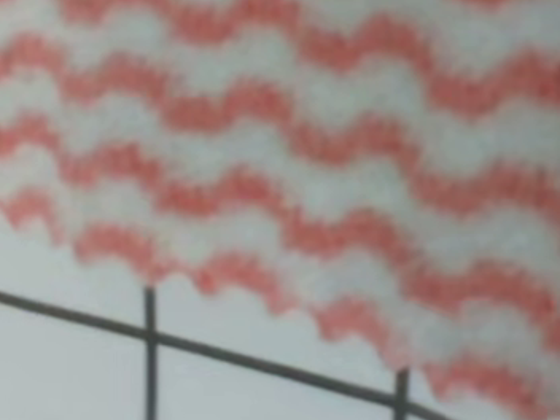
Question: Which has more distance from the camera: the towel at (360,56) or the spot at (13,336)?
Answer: The spot at (13,336)

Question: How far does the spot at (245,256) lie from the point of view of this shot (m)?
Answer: 0.152 meters

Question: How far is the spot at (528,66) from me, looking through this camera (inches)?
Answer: 4.9 inches

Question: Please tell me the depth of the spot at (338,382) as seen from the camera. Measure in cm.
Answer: 15.3 centimeters

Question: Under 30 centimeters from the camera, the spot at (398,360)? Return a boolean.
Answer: True

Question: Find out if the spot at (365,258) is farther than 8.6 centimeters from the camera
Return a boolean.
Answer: True

